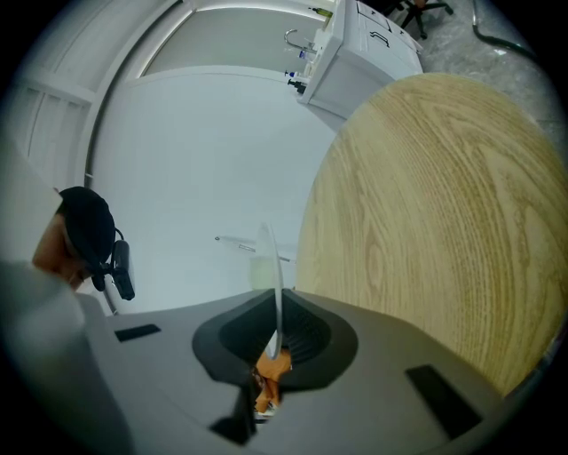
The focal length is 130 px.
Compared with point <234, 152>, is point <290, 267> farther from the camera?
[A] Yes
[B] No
A
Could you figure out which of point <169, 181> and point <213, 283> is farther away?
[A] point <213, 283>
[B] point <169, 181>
A
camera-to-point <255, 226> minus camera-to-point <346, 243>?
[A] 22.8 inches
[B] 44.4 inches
A
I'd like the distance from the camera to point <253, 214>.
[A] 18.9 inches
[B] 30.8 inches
B
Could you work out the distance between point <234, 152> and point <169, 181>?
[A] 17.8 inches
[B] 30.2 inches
A
